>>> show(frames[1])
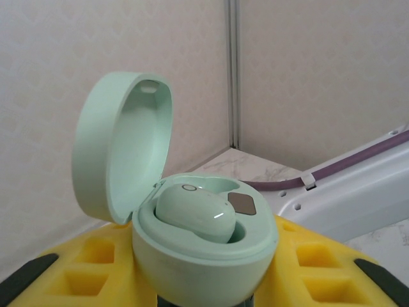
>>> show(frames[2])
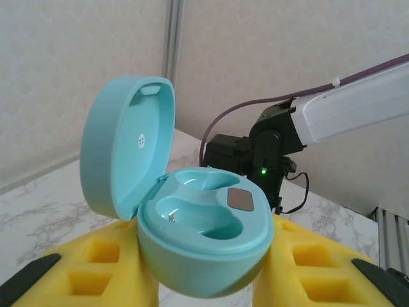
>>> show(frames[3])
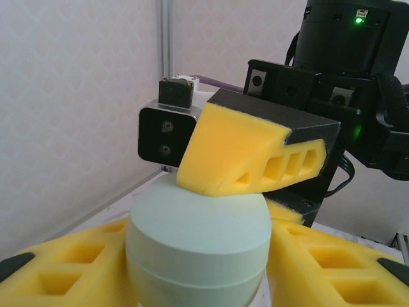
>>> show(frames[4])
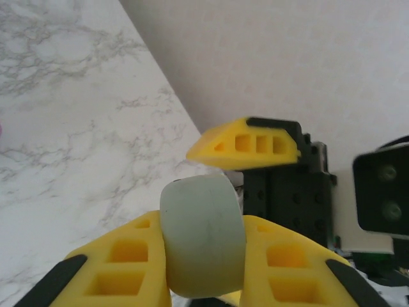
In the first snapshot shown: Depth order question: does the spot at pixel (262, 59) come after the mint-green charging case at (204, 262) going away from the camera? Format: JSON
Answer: {"answer": true}
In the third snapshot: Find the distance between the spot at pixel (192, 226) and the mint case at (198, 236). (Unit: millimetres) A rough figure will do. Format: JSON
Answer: {"answer_mm": 4}
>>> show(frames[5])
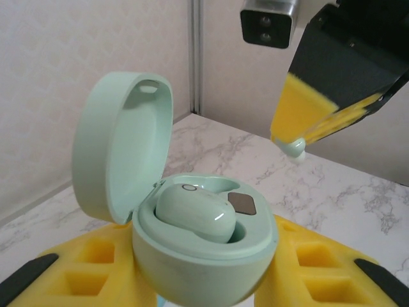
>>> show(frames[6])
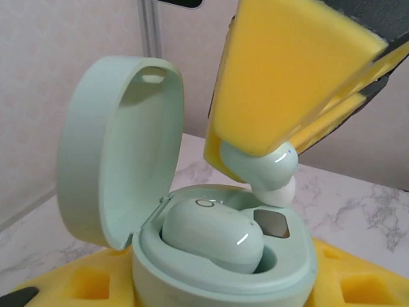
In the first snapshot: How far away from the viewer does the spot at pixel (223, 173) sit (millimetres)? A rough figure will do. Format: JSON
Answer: {"answer_mm": 799}
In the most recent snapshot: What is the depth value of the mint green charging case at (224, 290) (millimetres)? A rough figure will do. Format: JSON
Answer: {"answer_mm": 51}
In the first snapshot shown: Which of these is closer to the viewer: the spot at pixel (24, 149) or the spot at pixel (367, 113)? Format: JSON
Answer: {"answer": "spot at pixel (24, 149)"}
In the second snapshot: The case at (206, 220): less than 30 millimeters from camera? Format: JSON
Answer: {"answer": false}
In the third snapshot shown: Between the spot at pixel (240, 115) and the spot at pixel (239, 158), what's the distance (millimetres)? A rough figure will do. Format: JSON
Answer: {"answer_mm": 18}
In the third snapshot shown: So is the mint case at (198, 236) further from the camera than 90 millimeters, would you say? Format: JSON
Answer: {"answer": false}
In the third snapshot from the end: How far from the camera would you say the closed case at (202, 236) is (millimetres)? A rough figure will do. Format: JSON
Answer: {"answer_mm": 67}
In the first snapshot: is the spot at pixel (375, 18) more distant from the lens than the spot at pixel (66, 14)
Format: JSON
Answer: {"answer": true}
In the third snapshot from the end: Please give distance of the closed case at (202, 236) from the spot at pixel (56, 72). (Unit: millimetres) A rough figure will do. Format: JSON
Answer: {"answer_mm": 443}
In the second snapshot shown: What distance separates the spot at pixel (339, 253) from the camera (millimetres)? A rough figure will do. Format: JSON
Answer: {"answer_mm": 63}
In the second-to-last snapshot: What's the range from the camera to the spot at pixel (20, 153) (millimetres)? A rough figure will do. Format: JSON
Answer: {"answer_mm": 485}
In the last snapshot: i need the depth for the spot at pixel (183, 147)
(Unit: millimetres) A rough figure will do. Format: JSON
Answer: {"answer_mm": 774}
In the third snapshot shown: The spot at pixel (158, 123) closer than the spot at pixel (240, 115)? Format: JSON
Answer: {"answer": false}
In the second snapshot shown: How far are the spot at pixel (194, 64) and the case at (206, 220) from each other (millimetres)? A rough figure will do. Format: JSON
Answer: {"answer_mm": 777}
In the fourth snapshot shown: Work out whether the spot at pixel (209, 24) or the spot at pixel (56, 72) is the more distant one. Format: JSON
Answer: {"answer": "spot at pixel (209, 24)"}
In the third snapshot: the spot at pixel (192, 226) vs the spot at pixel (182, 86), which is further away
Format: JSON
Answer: {"answer": "spot at pixel (182, 86)"}
